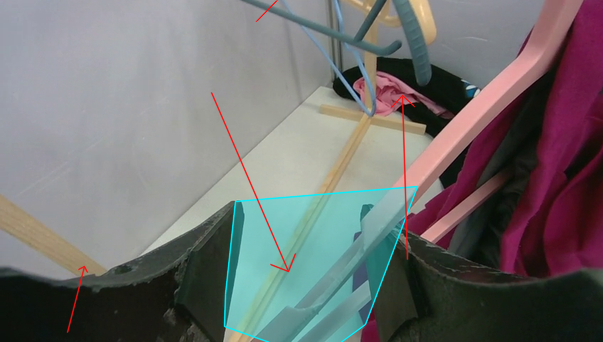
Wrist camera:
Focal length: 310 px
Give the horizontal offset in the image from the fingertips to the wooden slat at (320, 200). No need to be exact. Right: 3 cm
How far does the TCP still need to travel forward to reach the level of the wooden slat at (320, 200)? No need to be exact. 25 cm
